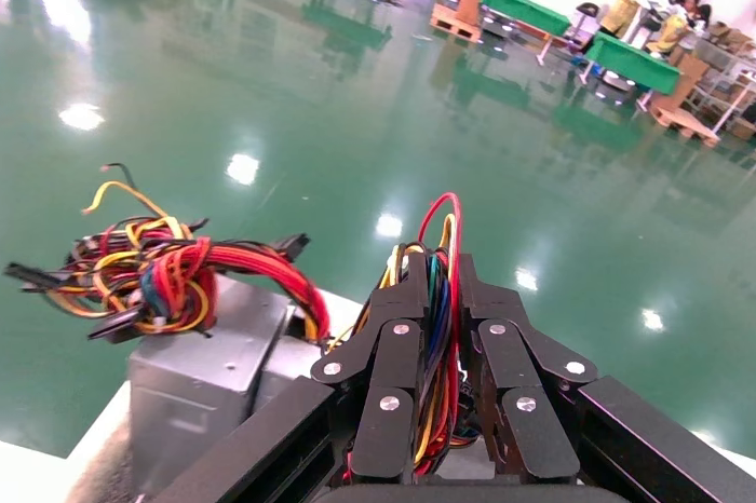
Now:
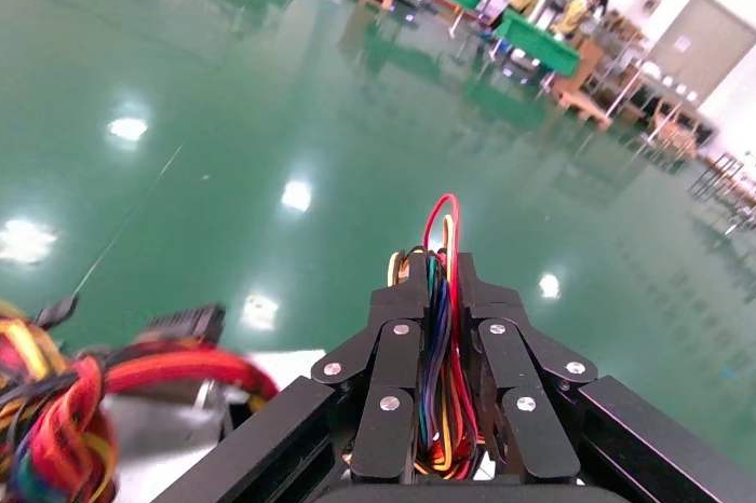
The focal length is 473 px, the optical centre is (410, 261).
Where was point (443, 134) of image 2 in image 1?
[532, 159]
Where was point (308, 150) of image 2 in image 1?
[401, 179]
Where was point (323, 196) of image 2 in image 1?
[414, 222]
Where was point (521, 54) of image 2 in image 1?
[614, 75]
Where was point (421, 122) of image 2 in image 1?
[510, 148]
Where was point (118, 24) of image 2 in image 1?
[241, 78]
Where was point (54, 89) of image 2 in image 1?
[190, 133]
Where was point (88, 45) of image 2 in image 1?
[217, 97]
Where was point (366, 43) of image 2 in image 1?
[456, 76]
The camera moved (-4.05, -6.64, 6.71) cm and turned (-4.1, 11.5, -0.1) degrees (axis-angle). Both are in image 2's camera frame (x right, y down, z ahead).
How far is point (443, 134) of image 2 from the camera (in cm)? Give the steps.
Same point in image 1: (532, 159)
Lens distortion: small
Corrected for the turn = (532, 159) rotated by (4.1, -11.5, 0.1) degrees = (436, 127)
Shift in x = 436 - 443 = -7 px, too small to triangulate
Depth by eye ≈ 321.8 cm
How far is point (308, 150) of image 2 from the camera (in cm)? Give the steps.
Same point in image 1: (401, 179)
Lens distortion: small
Corrected for the turn = (401, 179) rotated by (4.1, -11.5, 0.1) degrees = (304, 141)
Shift in y = 141 - 150 = -9 px, too small to triangulate
Depth by eye ≈ 230.8 cm
